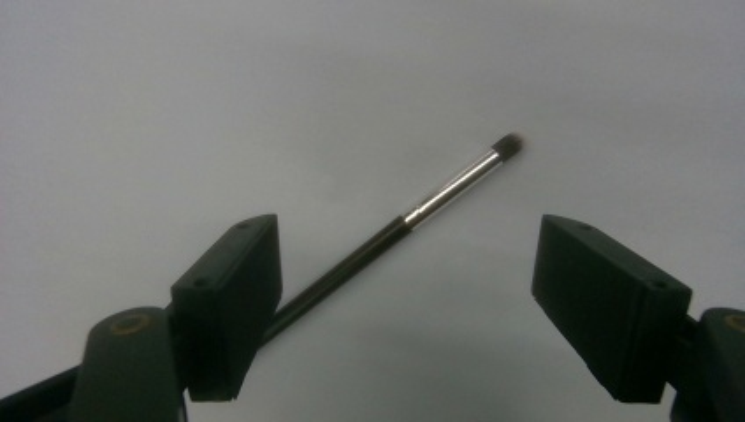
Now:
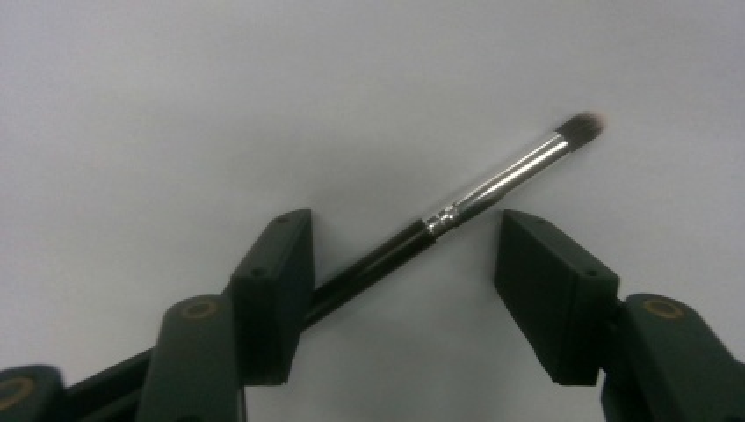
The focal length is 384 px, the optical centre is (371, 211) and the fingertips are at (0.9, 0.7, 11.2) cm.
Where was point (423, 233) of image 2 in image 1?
[401, 225]
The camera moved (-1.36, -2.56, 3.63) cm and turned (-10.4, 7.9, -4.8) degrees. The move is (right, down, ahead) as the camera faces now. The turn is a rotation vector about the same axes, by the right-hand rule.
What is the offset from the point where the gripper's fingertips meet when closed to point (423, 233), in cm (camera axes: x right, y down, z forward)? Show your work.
Match in image 1: (401, 225)
Lens distortion: small
Without the rotation = (401, 225) rotated by (10.4, -7.9, 4.8) degrees = (350, 155)
Disparity in y = 155 - 233 = -78 px
Pixels from centre = 155 - 211 = -56 px
Depth = (focal length * move down - pixels from centre * move ahead) / disparity = (384 * (-2.56) - (-56) * 3.63) / (-78) = (-983.04 - (-203.28)) / (-78) = -779.76 / (-78) = 10.0 cm
Right of the camera = (x - centre x) * depth / focal length = (423 - 371) * 10.0 / 384 = 1.4 cm
Down from the camera = (y - centre y) * depth / focal length = (233 - 211) * 10.0 / 384 = 0.6 cm
From the fingertips = (right, down, depth) - fingertips = (1.4, 0.6, 10.0) - (0.9, 0.7, 11.2) = (0.5, -0.1, -1.2) cm
Between the fingers? yes
